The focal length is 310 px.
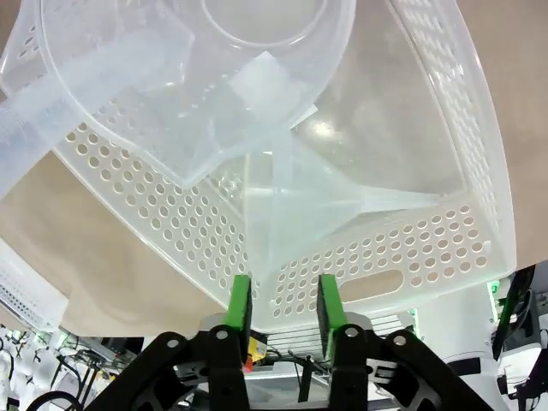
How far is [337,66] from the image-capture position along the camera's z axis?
0.571 ft

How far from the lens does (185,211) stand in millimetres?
228

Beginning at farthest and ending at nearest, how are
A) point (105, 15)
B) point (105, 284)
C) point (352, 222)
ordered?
1. point (105, 284)
2. point (352, 222)
3. point (105, 15)

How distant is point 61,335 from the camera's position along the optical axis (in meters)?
1.381

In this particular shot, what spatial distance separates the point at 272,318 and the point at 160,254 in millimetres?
109

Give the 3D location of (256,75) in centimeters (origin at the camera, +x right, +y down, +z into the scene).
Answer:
(-1.2, -8.6, 18.7)

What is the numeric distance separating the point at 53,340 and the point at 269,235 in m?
1.843

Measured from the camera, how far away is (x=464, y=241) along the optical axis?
18.8 centimetres

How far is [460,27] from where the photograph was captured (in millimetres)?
84

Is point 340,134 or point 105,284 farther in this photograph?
point 105,284

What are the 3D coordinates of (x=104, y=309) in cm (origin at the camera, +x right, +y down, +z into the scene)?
(-33.2, 19.6, 52.0)

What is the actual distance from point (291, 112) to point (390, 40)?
80 mm

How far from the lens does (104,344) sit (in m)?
1.561

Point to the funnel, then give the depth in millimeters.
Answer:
(308,205), 248 millimeters

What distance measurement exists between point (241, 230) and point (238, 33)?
16.3 cm

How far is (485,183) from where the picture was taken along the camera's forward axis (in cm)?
15.3

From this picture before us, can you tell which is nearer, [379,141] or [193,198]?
[379,141]

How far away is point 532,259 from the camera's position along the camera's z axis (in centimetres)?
24.2
